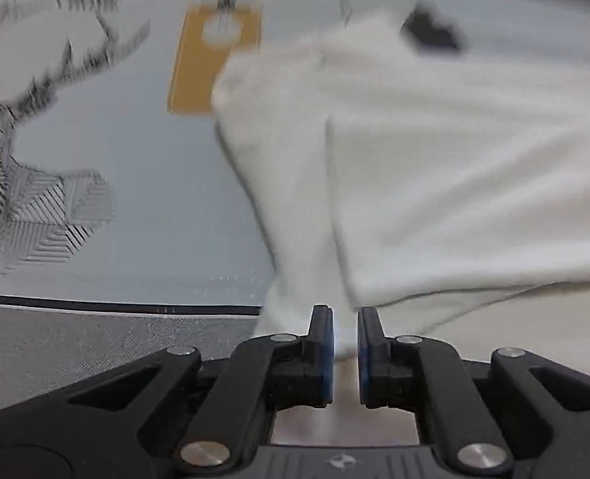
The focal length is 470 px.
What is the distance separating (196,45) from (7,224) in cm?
18.5

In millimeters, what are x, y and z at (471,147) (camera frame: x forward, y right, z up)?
(292, 117, 61)

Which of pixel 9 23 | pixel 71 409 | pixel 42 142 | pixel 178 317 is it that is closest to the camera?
pixel 71 409

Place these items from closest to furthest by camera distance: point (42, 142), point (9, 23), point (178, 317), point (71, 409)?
point (71, 409), point (178, 317), point (42, 142), point (9, 23)

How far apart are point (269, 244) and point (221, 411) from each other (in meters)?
0.184

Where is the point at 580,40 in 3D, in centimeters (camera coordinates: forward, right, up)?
(37.6, 28.1, 19.7)

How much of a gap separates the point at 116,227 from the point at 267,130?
10.7 cm

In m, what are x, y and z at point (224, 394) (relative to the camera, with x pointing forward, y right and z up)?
(0.083, -0.013, -0.028)

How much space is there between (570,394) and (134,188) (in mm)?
249

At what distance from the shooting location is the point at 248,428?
0.072 m

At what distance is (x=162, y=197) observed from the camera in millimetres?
266

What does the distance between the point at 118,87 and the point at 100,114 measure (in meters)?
0.026

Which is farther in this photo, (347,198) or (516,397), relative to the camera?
(347,198)

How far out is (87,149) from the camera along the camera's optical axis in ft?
0.912

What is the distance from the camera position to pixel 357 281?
238 mm

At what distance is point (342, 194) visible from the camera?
26.7cm

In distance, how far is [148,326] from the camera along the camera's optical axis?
233 mm

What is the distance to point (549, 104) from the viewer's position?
12.88 inches

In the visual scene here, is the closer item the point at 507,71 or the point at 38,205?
the point at 38,205

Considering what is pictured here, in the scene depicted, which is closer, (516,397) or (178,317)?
(516,397)

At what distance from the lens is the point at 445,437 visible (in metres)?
0.065

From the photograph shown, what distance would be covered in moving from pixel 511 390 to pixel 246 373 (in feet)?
0.171

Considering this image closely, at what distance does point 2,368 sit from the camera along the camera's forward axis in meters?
0.214
